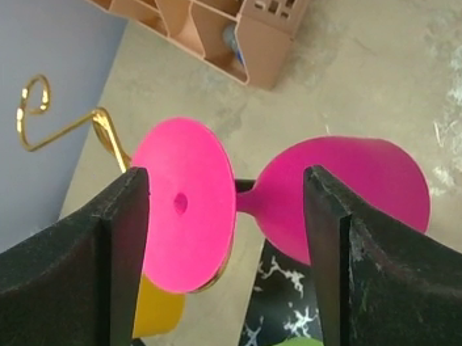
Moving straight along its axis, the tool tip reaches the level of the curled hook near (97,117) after 4.2 inches.
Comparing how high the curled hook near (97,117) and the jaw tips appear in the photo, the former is higher.
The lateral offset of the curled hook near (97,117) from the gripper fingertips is 2.9 inches left.
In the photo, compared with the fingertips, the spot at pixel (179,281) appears lower.
